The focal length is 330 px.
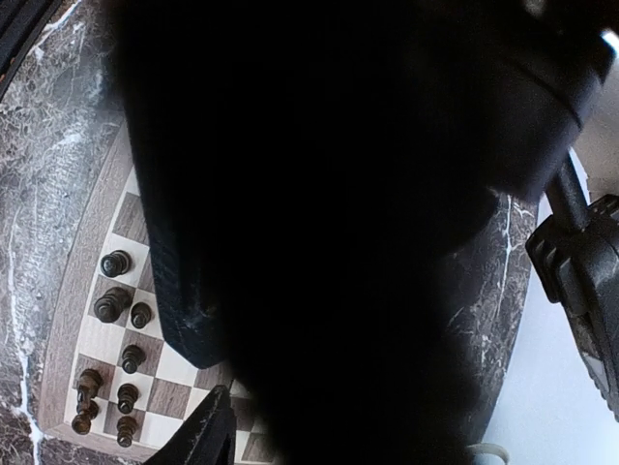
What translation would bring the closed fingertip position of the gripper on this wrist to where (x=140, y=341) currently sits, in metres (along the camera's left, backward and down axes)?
(0.115, -0.117, 0.026)

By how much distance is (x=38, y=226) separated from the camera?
0.662 feet

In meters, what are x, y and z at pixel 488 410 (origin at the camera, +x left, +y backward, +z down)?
(-0.295, -0.410, 0.276)

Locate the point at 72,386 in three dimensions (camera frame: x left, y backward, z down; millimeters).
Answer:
(169, -187, 113)

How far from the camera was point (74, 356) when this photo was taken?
0.624 feet

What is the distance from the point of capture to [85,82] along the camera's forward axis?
21.6 cm

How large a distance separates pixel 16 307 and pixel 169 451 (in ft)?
0.776

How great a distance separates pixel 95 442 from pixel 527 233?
0.605m

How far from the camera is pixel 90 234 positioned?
0.200 m

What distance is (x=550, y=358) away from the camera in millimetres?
392

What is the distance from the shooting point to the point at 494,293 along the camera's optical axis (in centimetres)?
40.5

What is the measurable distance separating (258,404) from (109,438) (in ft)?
0.413

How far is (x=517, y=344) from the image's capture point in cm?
44.5

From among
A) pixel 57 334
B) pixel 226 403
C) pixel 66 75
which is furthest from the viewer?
pixel 66 75

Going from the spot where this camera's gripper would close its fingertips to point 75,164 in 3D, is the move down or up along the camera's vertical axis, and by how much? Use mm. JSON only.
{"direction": "up", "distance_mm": 106}

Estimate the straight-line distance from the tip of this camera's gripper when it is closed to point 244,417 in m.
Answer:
0.180

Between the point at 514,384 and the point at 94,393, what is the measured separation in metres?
0.571

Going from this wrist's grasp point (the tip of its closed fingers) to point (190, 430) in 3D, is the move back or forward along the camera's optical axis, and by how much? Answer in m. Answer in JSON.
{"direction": "back", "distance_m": 0.026}

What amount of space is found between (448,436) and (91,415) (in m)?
0.433

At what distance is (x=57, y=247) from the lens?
0.208 meters

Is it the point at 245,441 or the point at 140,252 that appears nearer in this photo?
the point at 140,252

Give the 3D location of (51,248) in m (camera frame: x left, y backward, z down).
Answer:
(0.192, -0.206, 0.012)

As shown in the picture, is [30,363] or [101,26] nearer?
[30,363]

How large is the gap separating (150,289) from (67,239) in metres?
0.081

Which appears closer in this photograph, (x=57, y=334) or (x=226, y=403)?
(x=226, y=403)

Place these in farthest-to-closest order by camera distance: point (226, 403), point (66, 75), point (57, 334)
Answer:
point (66, 75) → point (57, 334) → point (226, 403)

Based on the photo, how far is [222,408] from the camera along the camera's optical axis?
0.279 feet
